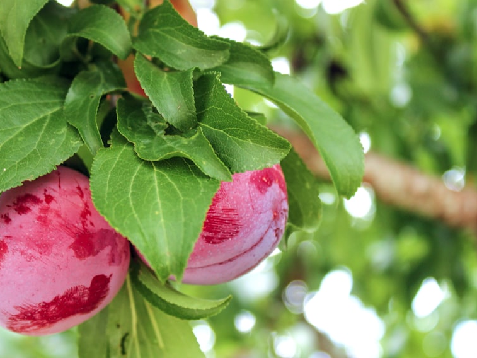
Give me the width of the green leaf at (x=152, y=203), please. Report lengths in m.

0.037 m

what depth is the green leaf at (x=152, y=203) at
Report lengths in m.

It's roughly 0.232 m from the lens.

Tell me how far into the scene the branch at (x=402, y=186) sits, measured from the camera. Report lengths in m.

I'd say 0.606 m.

